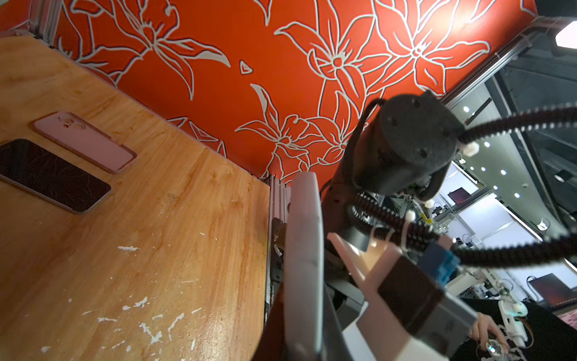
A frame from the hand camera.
Query: Pixel (201,31) to pixel (295,115), how far? I need it in centimeters. Tell me briefly.
Result: That's roughly 35.1 centimetres.
Query: Distance of pixel (261,187) relative to pixel (224,248)? I need it in centimeters. Tell me briefly.
Result: Roughly 29.5 centimetres.
Query: pixel (261,187) or pixel (201,31) nearer to camera
Tell me briefly.
Result: I'd say pixel (201,31).
Query: For this photo, is pixel (295,115) or pixel (224,248) closer to the camera? Tell me briefly.
Result: Pixel (224,248) is closer.
Query: Along the viewing direction, how far away is pixel (232,177)? I need it in centimeters. Tell me briefly.
Result: 69.3 centimetres.
